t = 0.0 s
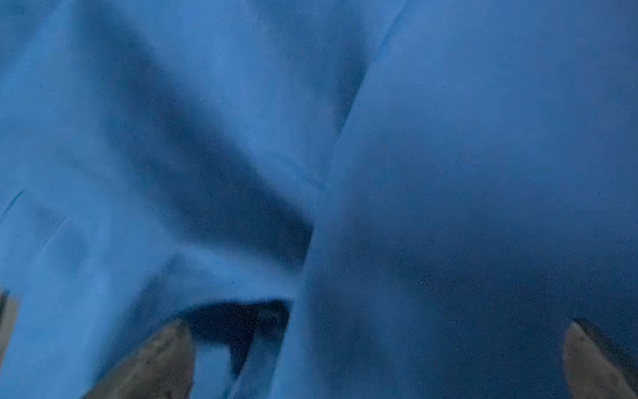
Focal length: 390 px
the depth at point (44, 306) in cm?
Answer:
16.8 centimeters.
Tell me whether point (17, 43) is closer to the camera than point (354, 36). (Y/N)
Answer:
N.
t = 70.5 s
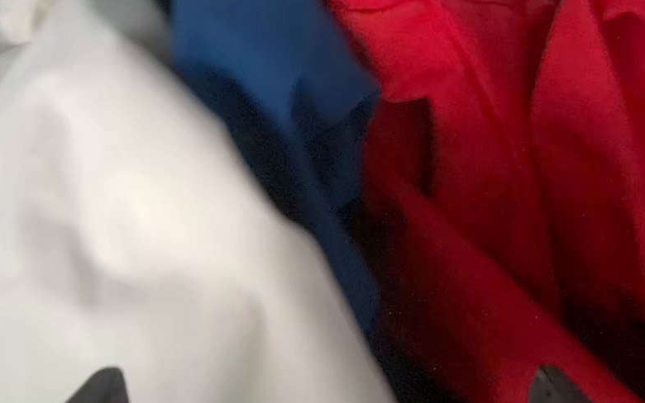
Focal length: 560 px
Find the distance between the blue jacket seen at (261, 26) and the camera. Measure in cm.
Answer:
17.6 centimeters.
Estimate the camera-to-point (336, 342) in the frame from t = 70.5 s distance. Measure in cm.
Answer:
15.2 centimeters.
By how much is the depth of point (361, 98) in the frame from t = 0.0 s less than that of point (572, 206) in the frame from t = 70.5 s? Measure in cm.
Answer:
5.2 centimeters.
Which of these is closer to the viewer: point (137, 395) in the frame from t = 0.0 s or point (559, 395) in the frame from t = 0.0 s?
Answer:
Point (137, 395) in the frame from t = 0.0 s.
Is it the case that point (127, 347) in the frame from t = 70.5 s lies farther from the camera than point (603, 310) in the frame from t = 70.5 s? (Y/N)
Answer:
N.
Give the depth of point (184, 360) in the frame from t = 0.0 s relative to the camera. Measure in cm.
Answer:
10.8 centimeters.
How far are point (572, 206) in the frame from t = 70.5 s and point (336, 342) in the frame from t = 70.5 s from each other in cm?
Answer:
9.0 centimeters.
